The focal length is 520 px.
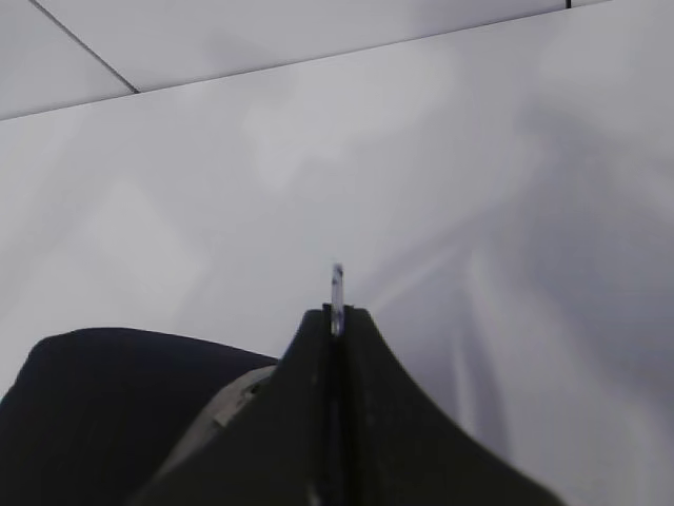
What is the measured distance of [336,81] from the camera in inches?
16.09

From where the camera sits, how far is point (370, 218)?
1.148ft

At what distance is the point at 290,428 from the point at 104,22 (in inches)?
17.80

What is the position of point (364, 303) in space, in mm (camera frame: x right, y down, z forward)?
(16, 44, 329)

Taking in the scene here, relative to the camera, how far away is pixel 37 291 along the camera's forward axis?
461 mm

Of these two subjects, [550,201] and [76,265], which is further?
[76,265]

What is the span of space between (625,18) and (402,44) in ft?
0.49

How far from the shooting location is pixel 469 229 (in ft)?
1.04

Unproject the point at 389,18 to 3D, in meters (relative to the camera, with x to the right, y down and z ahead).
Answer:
(0.037, -0.158, 0.382)

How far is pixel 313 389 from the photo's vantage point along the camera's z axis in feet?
0.27

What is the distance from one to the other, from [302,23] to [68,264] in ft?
0.94

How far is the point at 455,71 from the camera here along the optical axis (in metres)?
0.37

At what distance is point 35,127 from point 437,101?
0.45 meters

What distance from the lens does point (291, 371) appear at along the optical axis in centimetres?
8.9

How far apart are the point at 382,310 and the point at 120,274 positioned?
23.1cm

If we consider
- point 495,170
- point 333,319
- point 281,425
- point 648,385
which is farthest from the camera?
point 495,170

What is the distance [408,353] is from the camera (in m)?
0.31

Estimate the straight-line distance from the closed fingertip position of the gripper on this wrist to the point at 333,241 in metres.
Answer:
0.23

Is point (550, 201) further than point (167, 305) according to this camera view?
No

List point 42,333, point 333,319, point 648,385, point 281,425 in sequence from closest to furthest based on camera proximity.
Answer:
1. point 281,425
2. point 333,319
3. point 648,385
4. point 42,333

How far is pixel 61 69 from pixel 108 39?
0.272ft

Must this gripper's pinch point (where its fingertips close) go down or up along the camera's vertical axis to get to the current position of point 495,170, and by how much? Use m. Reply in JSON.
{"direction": "up", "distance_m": 0.066}

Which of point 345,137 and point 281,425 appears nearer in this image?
point 281,425

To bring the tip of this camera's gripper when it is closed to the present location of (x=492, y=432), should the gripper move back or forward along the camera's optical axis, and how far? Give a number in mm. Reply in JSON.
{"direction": "forward", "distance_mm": 154}

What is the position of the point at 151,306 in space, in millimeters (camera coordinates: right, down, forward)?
(-145, 56, 400)

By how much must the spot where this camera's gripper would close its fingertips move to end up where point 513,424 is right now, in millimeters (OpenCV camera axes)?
(92, 74, 152)

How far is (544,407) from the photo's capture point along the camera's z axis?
26.9 cm
